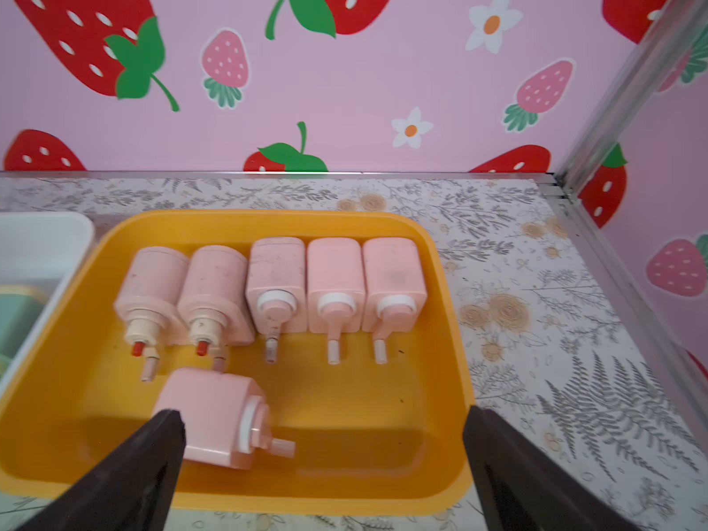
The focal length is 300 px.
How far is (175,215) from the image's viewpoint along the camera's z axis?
31.6 centimetres

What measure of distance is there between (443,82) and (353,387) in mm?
396

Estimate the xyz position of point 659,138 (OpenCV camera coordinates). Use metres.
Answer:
(0.382, -0.150, 0.418)

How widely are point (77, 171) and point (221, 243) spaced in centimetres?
38.5

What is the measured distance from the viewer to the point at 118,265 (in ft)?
0.982

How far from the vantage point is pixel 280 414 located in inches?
10.71

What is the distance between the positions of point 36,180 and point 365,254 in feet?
1.891

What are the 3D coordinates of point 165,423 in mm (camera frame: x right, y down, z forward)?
(-55, 43, 81)

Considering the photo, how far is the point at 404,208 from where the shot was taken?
1.474 ft

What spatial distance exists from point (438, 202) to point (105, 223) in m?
0.493

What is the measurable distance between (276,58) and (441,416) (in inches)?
17.25

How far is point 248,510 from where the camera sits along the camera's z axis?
176mm

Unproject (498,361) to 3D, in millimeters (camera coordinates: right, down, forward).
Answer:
(144, 90, 323)

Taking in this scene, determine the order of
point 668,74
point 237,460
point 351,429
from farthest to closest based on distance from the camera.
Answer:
point 668,74 > point 351,429 > point 237,460

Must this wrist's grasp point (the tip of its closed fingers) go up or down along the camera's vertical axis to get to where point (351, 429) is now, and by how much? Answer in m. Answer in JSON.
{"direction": "down", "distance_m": 0.088}

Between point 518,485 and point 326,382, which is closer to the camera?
point 518,485

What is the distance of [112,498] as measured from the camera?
59 millimetres

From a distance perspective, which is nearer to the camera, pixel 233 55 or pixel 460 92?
pixel 233 55

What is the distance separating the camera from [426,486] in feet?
0.710

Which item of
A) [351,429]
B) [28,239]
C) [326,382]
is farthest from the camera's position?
[28,239]

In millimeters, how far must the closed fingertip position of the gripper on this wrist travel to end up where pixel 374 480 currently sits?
191

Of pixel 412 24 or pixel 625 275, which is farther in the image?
pixel 625 275

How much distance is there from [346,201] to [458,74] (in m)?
0.221

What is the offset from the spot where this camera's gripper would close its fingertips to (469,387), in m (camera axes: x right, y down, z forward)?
(0.093, 0.034, 0.135)

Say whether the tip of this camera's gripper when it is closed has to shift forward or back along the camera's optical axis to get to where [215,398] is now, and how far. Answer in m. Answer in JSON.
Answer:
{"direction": "forward", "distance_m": 0.106}

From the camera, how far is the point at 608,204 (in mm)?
490

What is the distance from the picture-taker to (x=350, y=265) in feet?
0.914
